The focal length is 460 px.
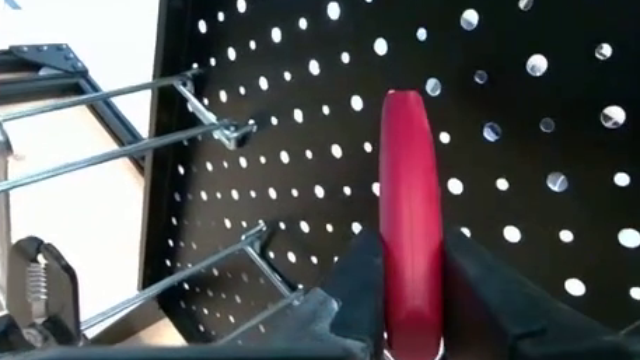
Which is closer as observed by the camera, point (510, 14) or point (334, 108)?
point (510, 14)

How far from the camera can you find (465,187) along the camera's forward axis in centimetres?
15.4

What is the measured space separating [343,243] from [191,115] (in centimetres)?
12.2

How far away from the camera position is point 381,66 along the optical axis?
166mm

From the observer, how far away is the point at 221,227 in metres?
0.291

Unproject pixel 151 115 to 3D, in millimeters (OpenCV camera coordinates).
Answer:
(-97, -38, 274)

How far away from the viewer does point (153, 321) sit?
388 mm

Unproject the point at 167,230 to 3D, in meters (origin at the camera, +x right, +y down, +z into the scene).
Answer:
(-0.111, 0.037, 0.348)

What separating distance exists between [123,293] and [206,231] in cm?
14.5

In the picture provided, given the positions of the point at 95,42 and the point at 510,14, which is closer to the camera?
the point at 510,14

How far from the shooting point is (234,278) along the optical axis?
29.9cm

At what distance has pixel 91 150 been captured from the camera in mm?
507

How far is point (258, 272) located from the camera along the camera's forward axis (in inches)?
10.81

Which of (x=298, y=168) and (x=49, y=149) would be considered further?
(x=49, y=149)

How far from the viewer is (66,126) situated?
0.522 metres

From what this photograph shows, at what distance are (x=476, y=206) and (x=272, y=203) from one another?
0.391ft

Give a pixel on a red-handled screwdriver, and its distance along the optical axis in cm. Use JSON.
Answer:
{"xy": [411, 198], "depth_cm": 9.7}

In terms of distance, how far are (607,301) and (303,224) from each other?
0.141 meters
